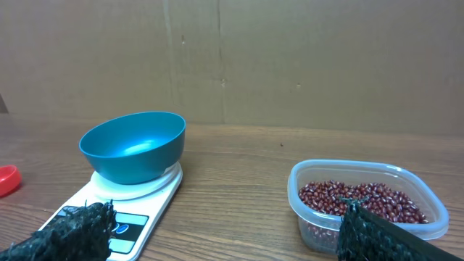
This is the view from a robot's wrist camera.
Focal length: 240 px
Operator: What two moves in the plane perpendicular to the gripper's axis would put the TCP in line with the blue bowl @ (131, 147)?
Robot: The alignment correction needed for the blue bowl @ (131, 147) in the gripper frame is 0.191 meters to the left and 0.147 meters down.
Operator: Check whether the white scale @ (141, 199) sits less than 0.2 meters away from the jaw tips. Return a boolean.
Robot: false
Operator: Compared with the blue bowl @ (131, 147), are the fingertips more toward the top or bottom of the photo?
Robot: The fingertips are closer to the bottom edge than the blue bowl @ (131, 147).
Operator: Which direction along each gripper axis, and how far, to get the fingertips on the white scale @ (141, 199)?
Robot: Go 0.134 meters to the left, 0.170 meters down and 0.202 meters forward.
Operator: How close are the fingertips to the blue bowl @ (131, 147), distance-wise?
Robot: I estimate 0.401 meters.
